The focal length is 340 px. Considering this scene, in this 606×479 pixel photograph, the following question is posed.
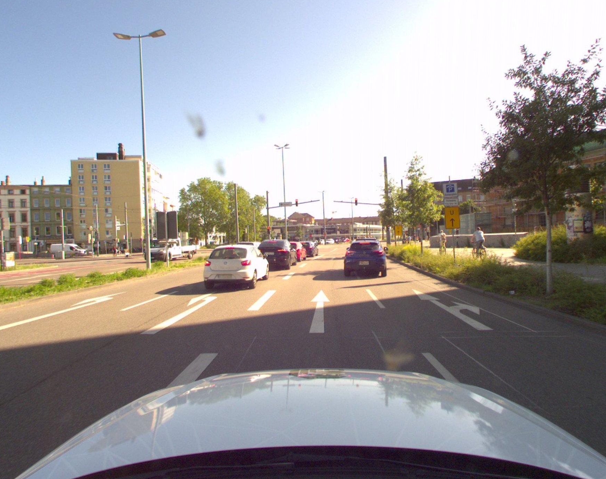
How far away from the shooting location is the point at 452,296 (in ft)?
29.2

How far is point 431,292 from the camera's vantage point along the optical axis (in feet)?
31.5

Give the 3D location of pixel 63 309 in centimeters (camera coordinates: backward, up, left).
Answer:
(-819, -165, 568)

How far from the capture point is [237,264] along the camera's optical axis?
10.8m

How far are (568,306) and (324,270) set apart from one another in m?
11.8

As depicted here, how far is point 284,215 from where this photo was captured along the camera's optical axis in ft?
153

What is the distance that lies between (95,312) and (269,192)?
32678 mm

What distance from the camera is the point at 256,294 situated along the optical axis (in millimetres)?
9789

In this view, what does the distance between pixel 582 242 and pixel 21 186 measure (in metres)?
104

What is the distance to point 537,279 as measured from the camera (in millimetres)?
8943

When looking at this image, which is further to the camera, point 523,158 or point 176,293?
point 176,293

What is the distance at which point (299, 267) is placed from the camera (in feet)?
61.9

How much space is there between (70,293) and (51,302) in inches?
51.1

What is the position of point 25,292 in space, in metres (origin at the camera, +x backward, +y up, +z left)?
(-11.03, -1.66, 8.82)

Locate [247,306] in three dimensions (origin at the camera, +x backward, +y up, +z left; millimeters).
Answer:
(-8075, -1583, 1308)

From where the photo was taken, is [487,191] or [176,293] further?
[176,293]

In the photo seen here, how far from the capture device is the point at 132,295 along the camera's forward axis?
1011 cm

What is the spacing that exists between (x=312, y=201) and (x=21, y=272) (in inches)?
1045

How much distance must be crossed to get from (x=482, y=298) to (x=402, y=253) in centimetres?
1368

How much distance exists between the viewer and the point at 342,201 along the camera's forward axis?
128ft

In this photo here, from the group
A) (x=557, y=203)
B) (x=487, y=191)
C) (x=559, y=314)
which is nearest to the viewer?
(x=559, y=314)

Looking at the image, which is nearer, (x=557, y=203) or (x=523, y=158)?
(x=557, y=203)

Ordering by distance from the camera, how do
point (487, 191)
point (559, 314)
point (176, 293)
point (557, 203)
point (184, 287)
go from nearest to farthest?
point (559, 314) < point (557, 203) < point (487, 191) < point (176, 293) < point (184, 287)
